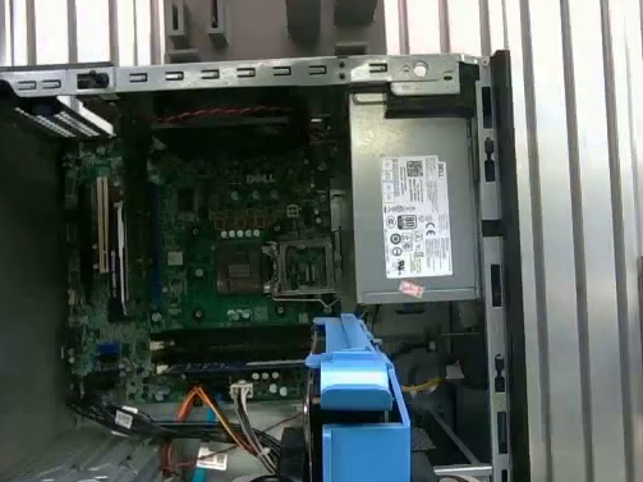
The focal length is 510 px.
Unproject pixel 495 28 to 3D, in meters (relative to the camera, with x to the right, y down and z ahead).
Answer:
(0.170, -0.207, 0.499)

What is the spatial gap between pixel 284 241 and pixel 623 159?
1.112 ft

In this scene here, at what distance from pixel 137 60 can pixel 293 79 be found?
0.248m

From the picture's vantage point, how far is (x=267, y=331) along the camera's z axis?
0.458 m

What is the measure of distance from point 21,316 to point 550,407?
0.482 m

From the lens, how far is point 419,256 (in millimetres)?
325

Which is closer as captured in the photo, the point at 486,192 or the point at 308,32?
the point at 486,192

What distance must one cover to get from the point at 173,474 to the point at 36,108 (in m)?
0.316

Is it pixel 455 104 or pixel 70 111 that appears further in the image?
pixel 70 111

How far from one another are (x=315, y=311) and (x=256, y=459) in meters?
0.141

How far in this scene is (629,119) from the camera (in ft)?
1.631

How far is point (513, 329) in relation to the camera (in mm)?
335

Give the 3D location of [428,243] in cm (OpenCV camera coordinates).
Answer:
(6.9, 0.2, 32.5)

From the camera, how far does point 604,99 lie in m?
0.498

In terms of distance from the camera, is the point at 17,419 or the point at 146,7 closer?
the point at 17,419

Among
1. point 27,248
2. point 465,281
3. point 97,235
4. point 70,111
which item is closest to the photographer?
point 465,281

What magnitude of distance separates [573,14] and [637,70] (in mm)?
84

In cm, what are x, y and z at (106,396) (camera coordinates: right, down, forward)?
(-19.6, 14.2, 45.4)

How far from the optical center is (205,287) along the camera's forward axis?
461 mm

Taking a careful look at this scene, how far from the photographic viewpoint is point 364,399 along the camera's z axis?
0.389 feet

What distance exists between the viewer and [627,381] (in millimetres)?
485

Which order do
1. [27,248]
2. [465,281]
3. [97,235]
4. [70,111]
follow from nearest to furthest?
[465,281]
[70,111]
[27,248]
[97,235]

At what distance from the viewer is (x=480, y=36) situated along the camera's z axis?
19.64 inches
